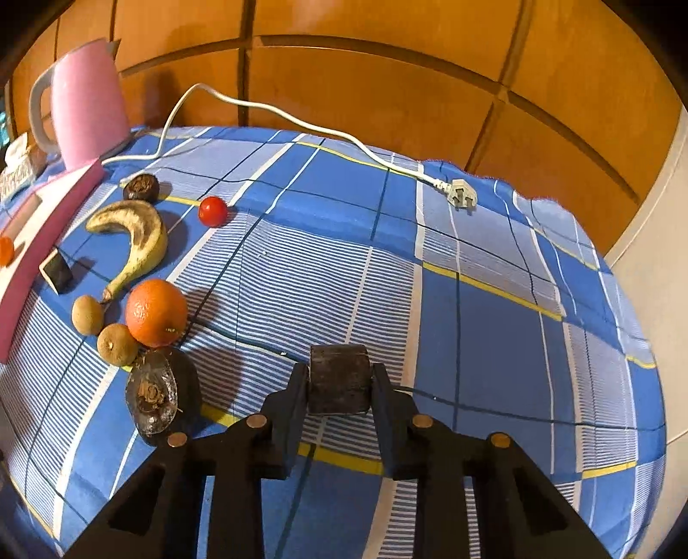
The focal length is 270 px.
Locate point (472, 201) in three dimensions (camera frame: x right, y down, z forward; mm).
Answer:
(154, -115, 263)

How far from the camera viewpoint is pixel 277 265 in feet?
0.595

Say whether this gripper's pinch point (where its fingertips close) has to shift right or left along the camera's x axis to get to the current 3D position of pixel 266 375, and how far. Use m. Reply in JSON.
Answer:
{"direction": "left", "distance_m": 0.040}

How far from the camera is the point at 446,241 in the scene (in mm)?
229

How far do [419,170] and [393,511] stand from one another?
35.4cm

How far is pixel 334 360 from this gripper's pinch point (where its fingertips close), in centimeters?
1.9

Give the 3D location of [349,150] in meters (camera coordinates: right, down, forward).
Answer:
(0.014, -0.197, 0.308)

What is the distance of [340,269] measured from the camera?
0.616 feet

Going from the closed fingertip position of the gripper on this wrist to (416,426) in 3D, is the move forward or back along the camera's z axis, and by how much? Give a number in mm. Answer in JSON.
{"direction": "back", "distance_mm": 56}

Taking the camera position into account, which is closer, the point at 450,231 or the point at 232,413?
the point at 232,413

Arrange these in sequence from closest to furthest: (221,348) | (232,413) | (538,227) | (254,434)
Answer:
(254,434)
(232,413)
(221,348)
(538,227)

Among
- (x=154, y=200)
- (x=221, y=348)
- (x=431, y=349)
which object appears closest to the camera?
(x=221, y=348)

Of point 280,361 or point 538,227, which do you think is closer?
point 280,361

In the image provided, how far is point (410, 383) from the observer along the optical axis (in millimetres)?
144

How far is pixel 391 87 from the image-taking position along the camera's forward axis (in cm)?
27.7

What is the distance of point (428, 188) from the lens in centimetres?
28.9

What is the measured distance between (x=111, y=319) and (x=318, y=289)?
152mm

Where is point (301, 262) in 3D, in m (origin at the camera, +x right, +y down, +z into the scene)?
(-0.027, -0.027, 0.187)

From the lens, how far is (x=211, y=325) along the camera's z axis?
0.479ft

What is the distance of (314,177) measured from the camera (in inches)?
10.15

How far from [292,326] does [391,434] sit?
0.097 metres

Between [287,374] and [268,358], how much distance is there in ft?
0.046

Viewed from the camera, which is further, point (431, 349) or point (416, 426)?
point (431, 349)

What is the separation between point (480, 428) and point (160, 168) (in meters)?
0.409

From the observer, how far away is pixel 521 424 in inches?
5.25

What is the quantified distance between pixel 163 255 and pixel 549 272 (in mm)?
386

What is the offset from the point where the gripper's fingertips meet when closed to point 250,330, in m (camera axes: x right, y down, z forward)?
(-0.053, -0.019, 0.020)
